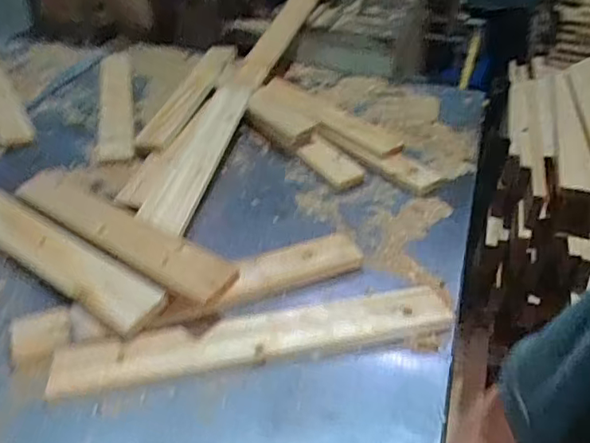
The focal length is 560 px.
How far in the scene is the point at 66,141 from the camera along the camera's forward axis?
4.071 feet

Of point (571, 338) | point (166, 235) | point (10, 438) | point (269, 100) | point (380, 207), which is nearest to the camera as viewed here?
point (571, 338)

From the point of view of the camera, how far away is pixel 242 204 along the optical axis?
3.462 ft

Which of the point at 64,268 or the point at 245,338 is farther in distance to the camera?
the point at 64,268

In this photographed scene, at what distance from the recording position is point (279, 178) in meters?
1.108

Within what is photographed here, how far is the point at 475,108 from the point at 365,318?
0.914 metres

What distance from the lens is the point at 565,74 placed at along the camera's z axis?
1.358 metres

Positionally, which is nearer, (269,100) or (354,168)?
(354,168)

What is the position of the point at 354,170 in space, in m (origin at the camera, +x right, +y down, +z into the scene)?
(0.119, -0.102, 1.130)

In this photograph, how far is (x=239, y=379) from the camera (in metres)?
0.698

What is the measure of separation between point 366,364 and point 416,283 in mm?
196

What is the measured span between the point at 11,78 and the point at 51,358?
1002mm

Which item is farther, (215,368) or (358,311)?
(358,311)

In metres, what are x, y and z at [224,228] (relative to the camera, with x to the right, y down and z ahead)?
(-0.132, 0.013, 1.034)

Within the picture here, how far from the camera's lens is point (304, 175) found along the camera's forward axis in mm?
1099

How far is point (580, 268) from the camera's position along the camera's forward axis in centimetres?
98.6

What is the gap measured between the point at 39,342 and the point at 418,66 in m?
1.829

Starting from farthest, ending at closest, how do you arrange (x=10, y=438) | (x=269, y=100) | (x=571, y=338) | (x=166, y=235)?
(x=269, y=100) → (x=166, y=235) → (x=10, y=438) → (x=571, y=338)

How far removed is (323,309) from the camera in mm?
783

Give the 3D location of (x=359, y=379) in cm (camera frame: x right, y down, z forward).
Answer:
(8.1, 19.9, 70.7)

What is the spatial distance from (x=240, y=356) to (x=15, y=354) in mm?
291

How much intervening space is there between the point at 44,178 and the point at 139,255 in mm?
357

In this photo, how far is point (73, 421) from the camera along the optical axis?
640 mm
